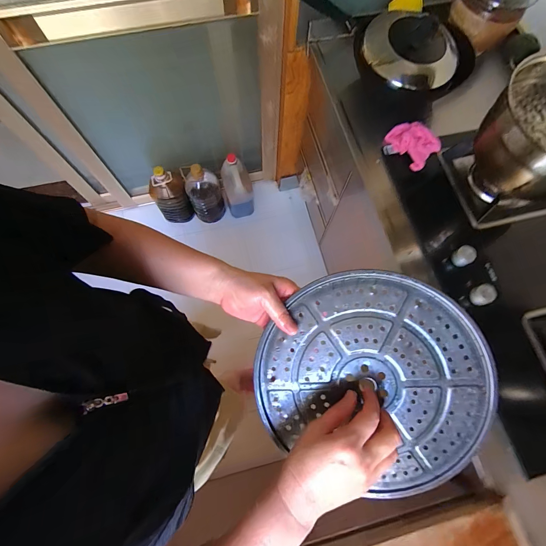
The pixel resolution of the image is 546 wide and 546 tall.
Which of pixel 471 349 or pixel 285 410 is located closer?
pixel 471 349

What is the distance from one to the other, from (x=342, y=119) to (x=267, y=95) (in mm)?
374

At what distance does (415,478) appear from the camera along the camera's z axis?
0.35 meters

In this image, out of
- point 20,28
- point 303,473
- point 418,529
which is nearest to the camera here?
point 303,473

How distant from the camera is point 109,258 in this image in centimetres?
37.5

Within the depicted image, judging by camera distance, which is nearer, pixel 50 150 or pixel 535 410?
pixel 535 410

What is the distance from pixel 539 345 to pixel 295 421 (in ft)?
1.98

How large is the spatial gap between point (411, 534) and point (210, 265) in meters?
0.55

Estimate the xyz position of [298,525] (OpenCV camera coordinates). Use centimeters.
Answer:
(2.5, 24.6, 28.1)

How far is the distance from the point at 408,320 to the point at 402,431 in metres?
0.14

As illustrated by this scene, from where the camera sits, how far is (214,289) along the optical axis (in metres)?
0.37

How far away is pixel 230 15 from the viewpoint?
0.83 metres

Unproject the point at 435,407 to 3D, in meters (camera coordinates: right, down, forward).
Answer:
(0.192, 0.159, 0.342)

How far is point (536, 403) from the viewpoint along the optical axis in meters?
0.76

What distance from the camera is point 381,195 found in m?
1.02

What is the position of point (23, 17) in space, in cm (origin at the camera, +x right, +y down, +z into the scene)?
(-60.8, -62.3, 70.6)

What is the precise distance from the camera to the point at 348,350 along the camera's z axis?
356 mm

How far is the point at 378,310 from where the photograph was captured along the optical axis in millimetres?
347

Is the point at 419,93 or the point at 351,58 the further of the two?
the point at 351,58

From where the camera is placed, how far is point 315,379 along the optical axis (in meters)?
0.37

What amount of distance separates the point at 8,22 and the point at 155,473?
1065 mm

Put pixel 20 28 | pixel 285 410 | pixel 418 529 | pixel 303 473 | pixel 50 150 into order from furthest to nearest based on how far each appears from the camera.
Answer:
pixel 50 150 > pixel 20 28 > pixel 418 529 > pixel 285 410 > pixel 303 473

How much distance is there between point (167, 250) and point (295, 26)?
877 millimetres
